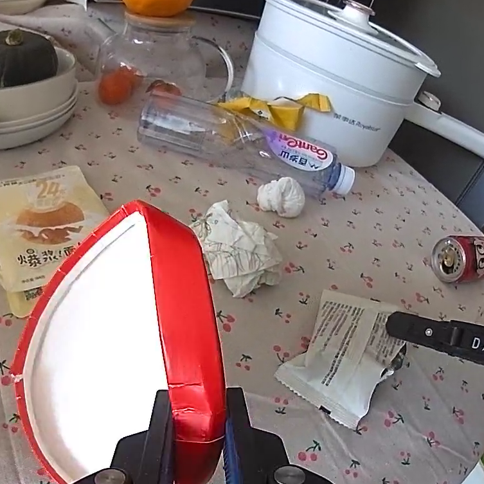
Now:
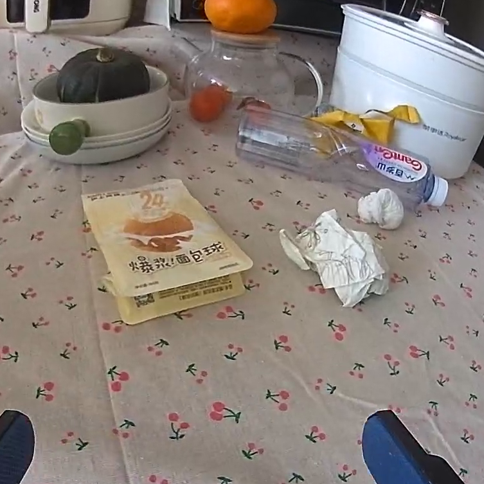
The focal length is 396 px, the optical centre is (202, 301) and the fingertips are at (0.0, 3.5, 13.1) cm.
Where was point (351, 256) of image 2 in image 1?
[240, 248]
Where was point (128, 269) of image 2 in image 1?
[17, 263]
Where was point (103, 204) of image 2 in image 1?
[0, 194]
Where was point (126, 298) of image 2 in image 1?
[14, 292]
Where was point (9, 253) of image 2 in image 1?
out of view
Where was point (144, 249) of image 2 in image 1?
[34, 241]
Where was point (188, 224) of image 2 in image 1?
[79, 214]
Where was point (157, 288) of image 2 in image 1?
[44, 282]
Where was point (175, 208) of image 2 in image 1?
[69, 197]
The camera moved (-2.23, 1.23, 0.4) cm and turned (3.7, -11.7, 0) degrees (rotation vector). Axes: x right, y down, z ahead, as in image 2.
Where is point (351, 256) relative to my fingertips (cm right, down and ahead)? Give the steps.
Match in image 1: (240, 248)
Lens distortion: too large to triangulate
Depth by eye ≈ 27.4 cm
Right of the camera ≈ 10.9 cm
Down from the camera ≈ -3.3 cm
Offset = (right, down, depth) - fingertips = (10.9, -3.3, 27.4) - (0.0, 3.5, 13.1) = (10.9, -6.8, 14.3) cm
Between the fingers? no
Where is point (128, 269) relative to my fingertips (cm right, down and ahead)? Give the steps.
Match in image 1: (17, 263)
Lens distortion: too large to triangulate
Depth by eye ≈ 26.0 cm
Right of the camera = (x - centre x) × depth / focal length = (128 - 202) × 26.0 / 396 = -4.9 cm
Down from the camera = (y - centre y) × depth / focal length = (269 - 301) × 26.0 / 396 = -2.1 cm
Offset = (right, down, depth) - fingertips = (-4.9, -2.1, 26.0) - (0.0, 3.5, 13.1) = (-4.9, -5.6, 12.9) cm
Between the fingers? no
